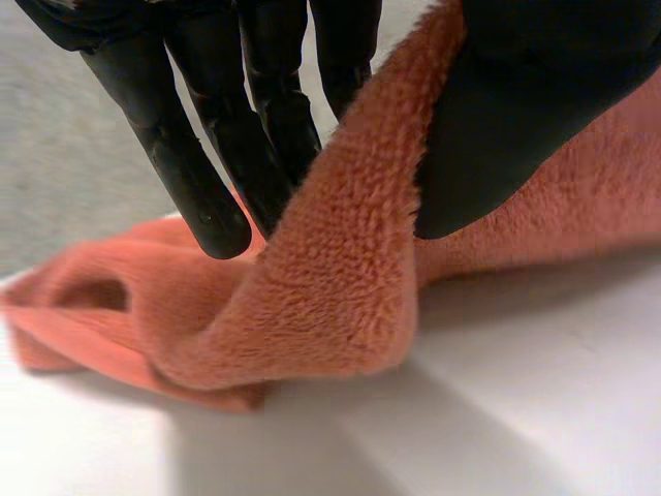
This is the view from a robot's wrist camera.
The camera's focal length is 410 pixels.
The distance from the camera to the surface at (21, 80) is 19.3 inches.
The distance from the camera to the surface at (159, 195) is 23.4 inches.
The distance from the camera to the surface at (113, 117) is 21.4 inches.
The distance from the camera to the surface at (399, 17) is 28.5 inches.
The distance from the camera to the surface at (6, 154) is 19.6 inches.
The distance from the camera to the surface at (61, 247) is 21.5 inches.
